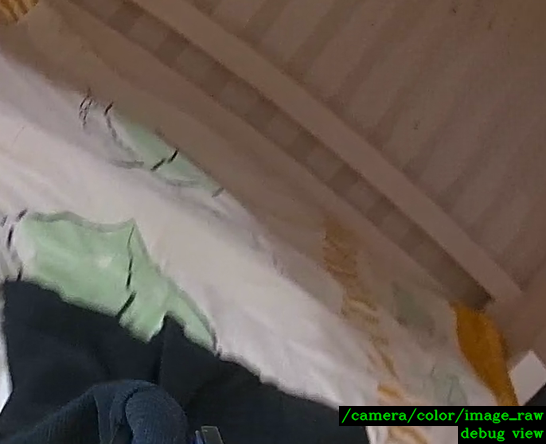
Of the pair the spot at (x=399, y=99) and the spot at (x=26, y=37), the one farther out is the spot at (x=399, y=99).
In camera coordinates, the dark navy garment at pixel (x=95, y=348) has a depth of 0.381 meters.
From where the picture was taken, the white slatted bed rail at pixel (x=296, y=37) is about 1.230 meters away.
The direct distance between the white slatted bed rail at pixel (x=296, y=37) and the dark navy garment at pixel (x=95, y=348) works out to 0.991 meters.
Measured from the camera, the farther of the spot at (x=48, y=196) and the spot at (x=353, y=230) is the spot at (x=353, y=230).
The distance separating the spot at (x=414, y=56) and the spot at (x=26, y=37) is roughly 0.805 meters.
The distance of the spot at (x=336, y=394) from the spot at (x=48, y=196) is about 0.380 meters.
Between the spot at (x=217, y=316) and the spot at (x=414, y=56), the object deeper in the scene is the spot at (x=414, y=56).
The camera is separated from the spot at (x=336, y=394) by 0.650 meters.
